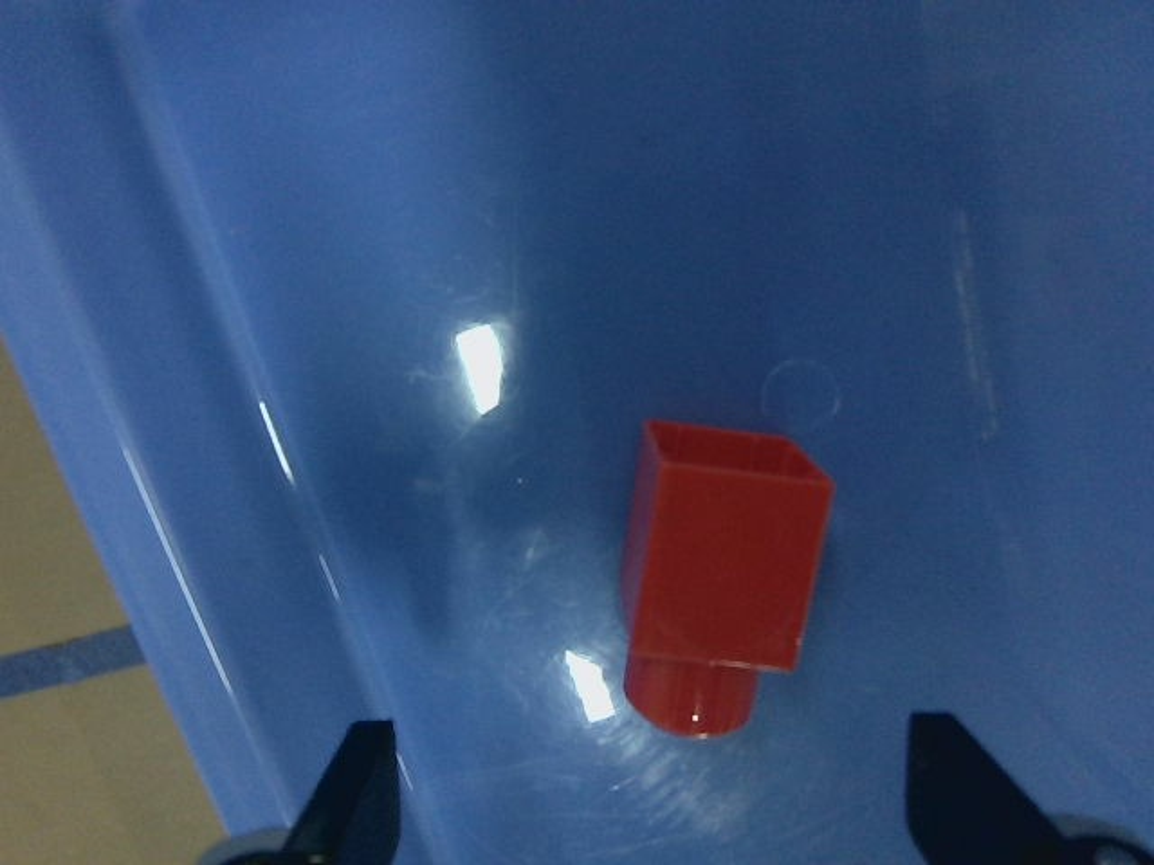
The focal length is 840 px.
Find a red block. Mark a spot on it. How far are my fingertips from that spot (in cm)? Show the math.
Where the fingertips would meet: pixel (646, 735), depth: about 16.0 cm
Red block: pixel (731, 505), depth: about 14.5 cm
Forward = object depth - fingertip depth = 14.5 - 16.0 = -1.5 cm
Right of the fingertips: about 1.4 cm
Down from the fingertips: about -4.5 cm
Distance = sqrt(forward^2 + right^2 + down^2) = sqrt((-1.5)^2 + 1.4^2 + (-4.5)^2) = 4.9 cm
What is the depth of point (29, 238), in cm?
13.3
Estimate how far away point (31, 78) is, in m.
0.136
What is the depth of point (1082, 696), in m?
0.188
